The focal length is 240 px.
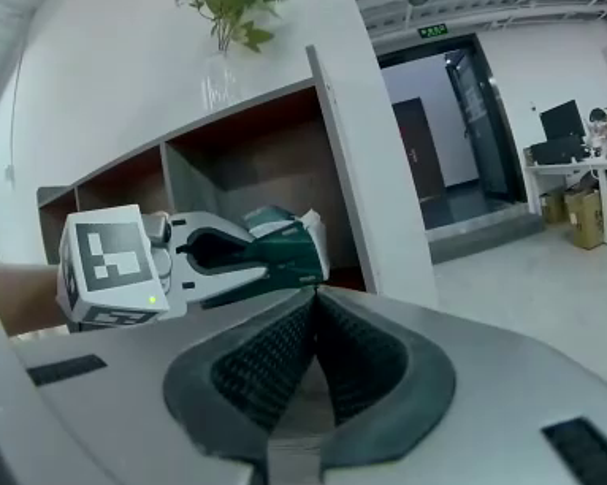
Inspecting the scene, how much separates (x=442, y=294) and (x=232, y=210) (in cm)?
226.5

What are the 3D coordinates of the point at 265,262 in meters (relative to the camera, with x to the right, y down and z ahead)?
(-0.043, 0.023, 0.280)

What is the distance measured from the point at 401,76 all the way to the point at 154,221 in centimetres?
378.5

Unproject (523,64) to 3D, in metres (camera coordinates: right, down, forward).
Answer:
(2.989, -2.164, 1.833)

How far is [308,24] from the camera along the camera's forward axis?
323mm

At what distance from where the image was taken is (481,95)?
7.677ft

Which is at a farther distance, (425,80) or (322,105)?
(425,80)

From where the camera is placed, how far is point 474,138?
2757 mm

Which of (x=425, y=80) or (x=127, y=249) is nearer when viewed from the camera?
(x=127, y=249)

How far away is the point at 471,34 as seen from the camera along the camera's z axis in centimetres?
196.4

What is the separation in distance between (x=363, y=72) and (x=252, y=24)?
0.693 ft

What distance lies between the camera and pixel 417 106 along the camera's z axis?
9.208 feet

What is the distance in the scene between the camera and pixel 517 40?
173.9 cm

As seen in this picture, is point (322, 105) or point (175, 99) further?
point (175, 99)

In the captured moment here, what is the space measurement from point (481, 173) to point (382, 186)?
11.894ft

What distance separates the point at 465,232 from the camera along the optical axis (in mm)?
2706

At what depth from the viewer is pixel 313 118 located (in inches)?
14.27
